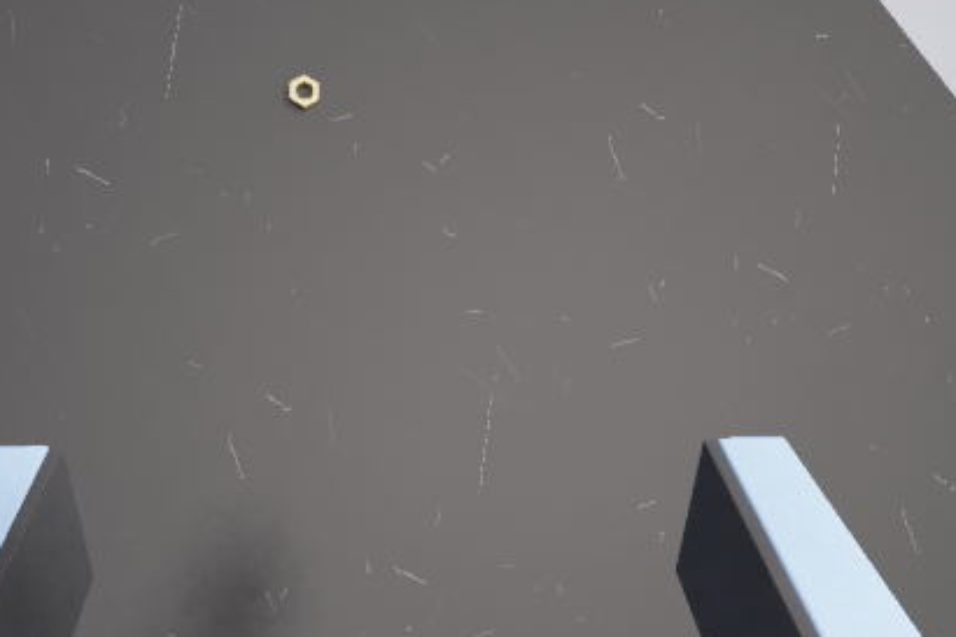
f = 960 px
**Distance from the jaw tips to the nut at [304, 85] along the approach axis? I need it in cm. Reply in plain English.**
Along the gripper's pointing direction, the nut at [304, 85] lies ahead of the fingertips by 25 cm.

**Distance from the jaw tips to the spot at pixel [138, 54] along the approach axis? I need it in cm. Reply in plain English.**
Along the gripper's pointing direction, the spot at pixel [138, 54] lies ahead of the fingertips by 25 cm.

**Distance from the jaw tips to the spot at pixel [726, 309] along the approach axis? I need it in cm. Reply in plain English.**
Along the gripper's pointing direction, the spot at pixel [726, 309] lies ahead of the fingertips by 22 cm.

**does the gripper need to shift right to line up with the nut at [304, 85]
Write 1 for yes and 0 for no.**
0

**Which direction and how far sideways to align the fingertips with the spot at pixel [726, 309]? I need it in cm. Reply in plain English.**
The side-to-side move that centers the gripper on the spot at pixel [726, 309] is 13 cm to the right.

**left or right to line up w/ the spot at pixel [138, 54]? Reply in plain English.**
The spot at pixel [138, 54] lies to the gripper's left.

